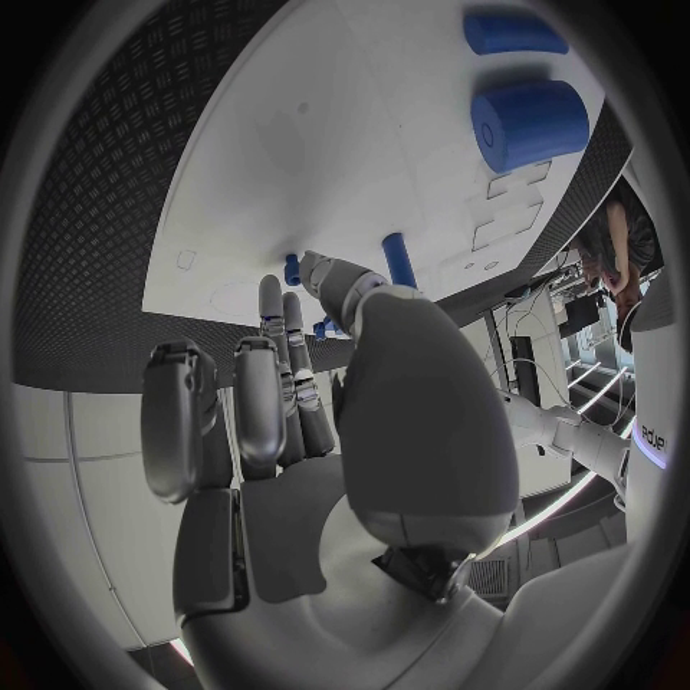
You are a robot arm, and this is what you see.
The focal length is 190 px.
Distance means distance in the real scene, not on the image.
- distance pixel <295, 164> and pixel <488, 216>
- Approximately 14.7 cm
- Does pixel <439, 235> fall at a range of less than 10 cm from the camera? Write 1 for yes and 0 for no.
- 0
- Give the depth of pixel <479, 197> relative to the camera.
- Approximately 10.8 cm
- Give me the range from the camera to pixel <253, 168>.
- Approximately 7.3 cm
- Compare the depth of pixel <488, 216> and pixel <295, 164>. Which is farther?
- Pixel <488, 216>
- what is distance of pixel <473, 190> to the camera
- Approximately 10.6 cm
- How far back from the lens is pixel <462, 191>?
- Approximately 10.8 cm
- Determine the distance from pixel <473, 190> to pixel <439, 235>.
- Approximately 5.0 cm
